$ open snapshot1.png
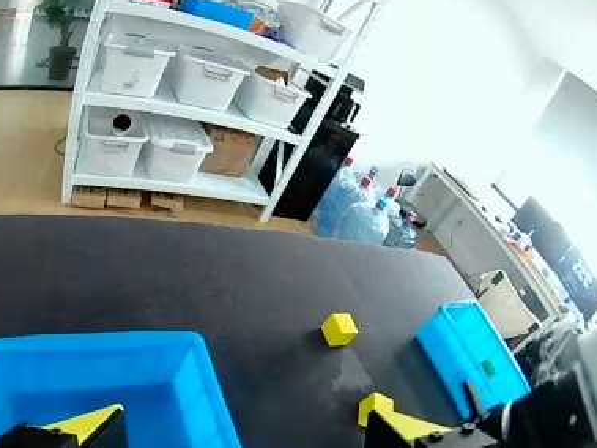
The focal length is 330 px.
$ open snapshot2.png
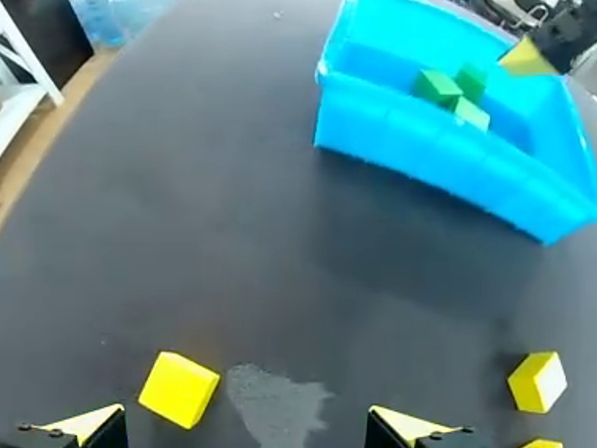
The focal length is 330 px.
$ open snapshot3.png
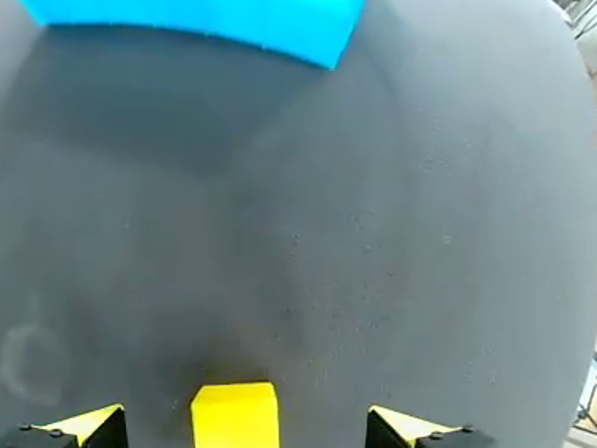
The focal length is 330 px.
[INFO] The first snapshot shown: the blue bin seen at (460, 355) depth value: 0.438m.
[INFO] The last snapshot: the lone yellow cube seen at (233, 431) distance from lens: 0.092m.
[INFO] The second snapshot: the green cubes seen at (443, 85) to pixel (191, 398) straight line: 0.285m.
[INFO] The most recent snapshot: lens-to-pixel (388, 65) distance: 0.181m.
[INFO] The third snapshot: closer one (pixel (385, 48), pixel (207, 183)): Pixel (207, 183).
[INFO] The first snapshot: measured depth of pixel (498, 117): 3.109m.
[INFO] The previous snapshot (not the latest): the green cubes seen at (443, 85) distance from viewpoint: 0.241m.
